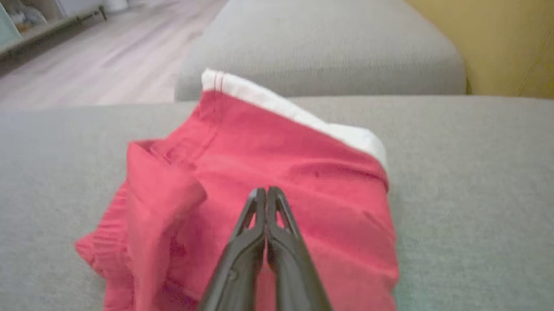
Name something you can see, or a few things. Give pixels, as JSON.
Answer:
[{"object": "white band", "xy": [281, 106]}]

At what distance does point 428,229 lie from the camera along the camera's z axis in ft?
0.544

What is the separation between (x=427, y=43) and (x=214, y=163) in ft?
1.661

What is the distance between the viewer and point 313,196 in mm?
141

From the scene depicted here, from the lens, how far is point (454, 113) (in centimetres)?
27.7

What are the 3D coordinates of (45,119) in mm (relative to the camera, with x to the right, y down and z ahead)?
(-316, -50, 339)

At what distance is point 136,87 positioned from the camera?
51.90 inches

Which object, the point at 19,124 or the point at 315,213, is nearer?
the point at 315,213

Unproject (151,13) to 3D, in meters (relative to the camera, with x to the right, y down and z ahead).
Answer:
(-1.226, -1.390, 2.574)

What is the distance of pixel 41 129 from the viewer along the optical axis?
0.310 m

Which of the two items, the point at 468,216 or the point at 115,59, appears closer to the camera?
the point at 468,216

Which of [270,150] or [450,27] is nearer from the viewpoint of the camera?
[270,150]

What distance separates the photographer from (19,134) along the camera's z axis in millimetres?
306

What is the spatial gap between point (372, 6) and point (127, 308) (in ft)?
2.448

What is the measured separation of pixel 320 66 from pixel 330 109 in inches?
8.35

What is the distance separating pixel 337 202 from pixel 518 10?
0.487 m

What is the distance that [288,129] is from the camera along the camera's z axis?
0.168m

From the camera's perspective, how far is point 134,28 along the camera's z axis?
2.202 m
